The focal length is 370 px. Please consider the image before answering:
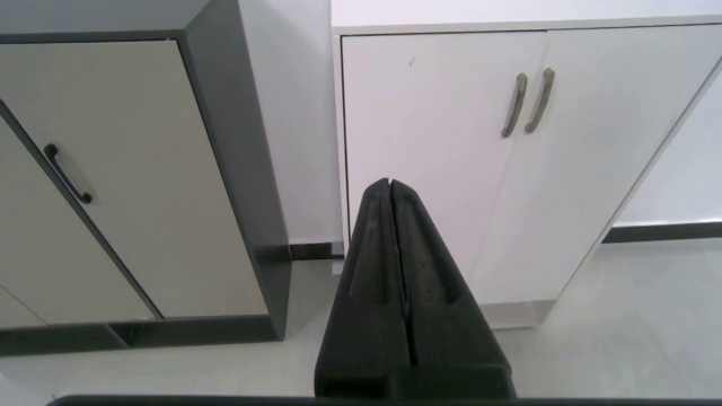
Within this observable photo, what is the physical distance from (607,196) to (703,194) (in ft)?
2.540

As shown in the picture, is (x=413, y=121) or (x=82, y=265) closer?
(x=413, y=121)

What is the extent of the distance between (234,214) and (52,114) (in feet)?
0.975

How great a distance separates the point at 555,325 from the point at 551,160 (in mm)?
642

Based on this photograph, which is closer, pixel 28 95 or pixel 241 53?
pixel 28 95

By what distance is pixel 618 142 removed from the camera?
62.1cm

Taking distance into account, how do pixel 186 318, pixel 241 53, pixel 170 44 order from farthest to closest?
pixel 186 318 → pixel 241 53 → pixel 170 44

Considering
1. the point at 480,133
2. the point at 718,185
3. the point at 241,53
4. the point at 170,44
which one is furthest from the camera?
the point at 718,185

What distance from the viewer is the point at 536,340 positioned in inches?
40.72

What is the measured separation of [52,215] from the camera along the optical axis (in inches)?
25.57

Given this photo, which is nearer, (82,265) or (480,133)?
(480,133)

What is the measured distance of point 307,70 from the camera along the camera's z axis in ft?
2.642

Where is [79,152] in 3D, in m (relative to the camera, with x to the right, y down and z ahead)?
(-0.430, -0.088, 0.564)

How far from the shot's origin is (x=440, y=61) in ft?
1.625

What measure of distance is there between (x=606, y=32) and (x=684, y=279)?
3.554ft

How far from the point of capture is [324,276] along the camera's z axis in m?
1.165

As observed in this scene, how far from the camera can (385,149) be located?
59.0 cm

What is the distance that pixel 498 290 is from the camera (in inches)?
36.33

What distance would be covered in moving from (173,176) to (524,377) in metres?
0.960

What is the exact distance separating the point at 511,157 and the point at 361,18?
333 millimetres

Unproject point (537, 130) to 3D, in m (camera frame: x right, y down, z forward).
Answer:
(0.288, -0.129, 0.592)

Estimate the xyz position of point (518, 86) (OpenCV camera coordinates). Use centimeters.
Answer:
(22.6, -17.5, 52.0)

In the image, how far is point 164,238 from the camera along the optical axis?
710 millimetres
